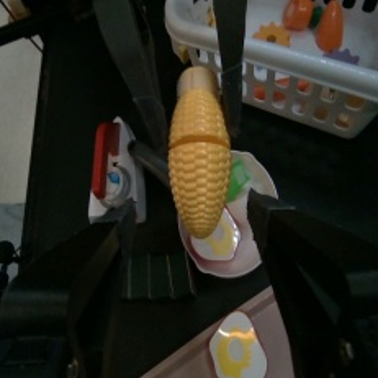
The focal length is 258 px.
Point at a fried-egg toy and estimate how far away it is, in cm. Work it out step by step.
Pixel: (236, 352)
Opposite edges: (211, 357), (260, 345)
Size in pixels = √((260 − 211)² + (357 − 345)²) = 50 px
Real size ≈ 5.1 cm
Distance = focal length × real size ÷ size in pixels = 258 × 5.1 ÷ 50 = 26.3 cm
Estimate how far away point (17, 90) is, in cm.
158.8
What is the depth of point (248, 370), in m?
0.25
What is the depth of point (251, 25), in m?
0.42
